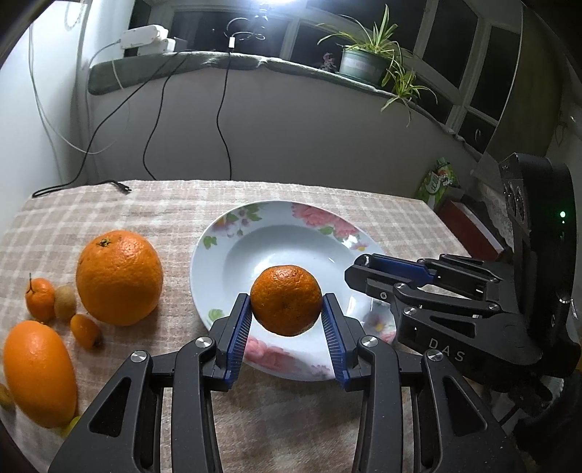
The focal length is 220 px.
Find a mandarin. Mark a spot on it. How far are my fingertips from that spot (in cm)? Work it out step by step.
Where the fingertips would meet: at (286, 300), depth: about 13.1 cm
Mandarin: at (286, 299), depth: about 10.4 cm
Ahead = object depth - fingertip depth = 10.4 - 13.1 = -2.7 cm
Right of the fingertips: about 0.0 cm
Down from the fingertips: about -0.7 cm
Total distance = sqrt(ahead^2 + right^2 + down^2) = sqrt((-2.7)^2 + 0.0^2 + (-0.7)^2) = 2.8 cm
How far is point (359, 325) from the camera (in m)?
0.089
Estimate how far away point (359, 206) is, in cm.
34.0
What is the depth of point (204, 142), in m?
0.488
